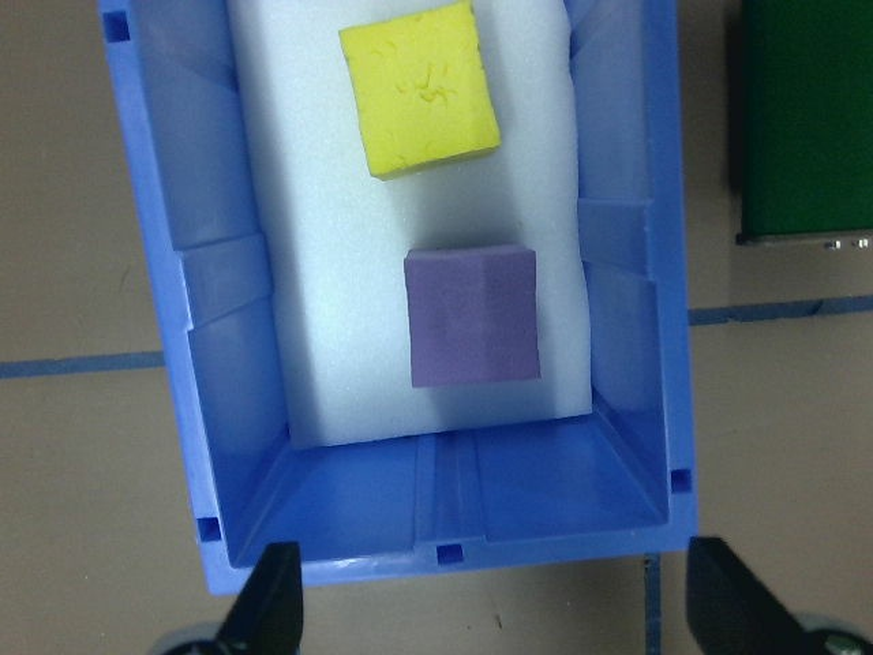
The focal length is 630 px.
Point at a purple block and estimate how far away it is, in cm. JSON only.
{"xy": [474, 335], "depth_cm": 26.6}
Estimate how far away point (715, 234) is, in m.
0.302
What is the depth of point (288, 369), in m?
0.309
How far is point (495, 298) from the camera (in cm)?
26.3
